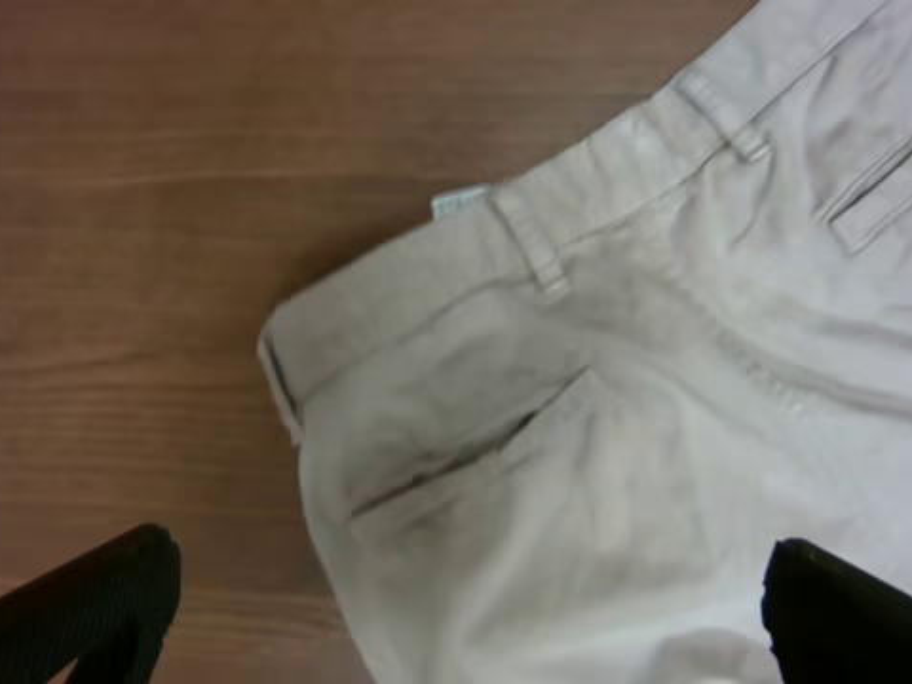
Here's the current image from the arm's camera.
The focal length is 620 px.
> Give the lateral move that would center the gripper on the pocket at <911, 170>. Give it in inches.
right: 8.1
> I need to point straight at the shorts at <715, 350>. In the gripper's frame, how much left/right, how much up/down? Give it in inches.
right: 4.6, then down: 2.4
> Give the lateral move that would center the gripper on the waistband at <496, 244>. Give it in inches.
right: 0.4
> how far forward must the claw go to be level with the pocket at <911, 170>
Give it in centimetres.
22.4
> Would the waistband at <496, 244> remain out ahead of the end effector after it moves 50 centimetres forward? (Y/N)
N
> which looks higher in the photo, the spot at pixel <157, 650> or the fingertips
the fingertips
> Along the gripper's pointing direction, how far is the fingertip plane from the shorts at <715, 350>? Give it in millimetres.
195
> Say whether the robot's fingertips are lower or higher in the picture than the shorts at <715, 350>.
lower
